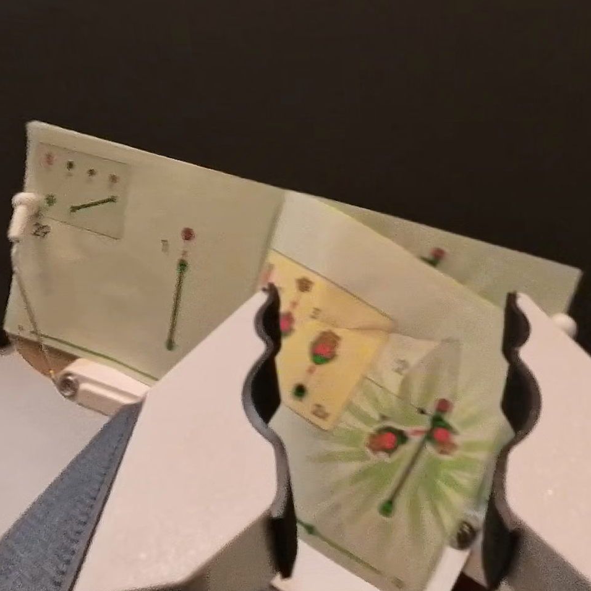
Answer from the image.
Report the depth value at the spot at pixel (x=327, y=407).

Roughly 17.6 centimetres from the viewpoint.

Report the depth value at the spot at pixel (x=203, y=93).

Roughly 22.3 centimetres from the viewpoint.

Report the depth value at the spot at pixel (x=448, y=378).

Roughly 16.8 centimetres from the viewpoint.

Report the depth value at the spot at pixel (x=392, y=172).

Roughly 19.0 centimetres from the viewpoint.

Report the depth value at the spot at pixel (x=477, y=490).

Roughly 16.3 centimetres from the viewpoint.

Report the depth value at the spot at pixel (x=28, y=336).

Roughly 27.9 centimetres from the viewpoint.

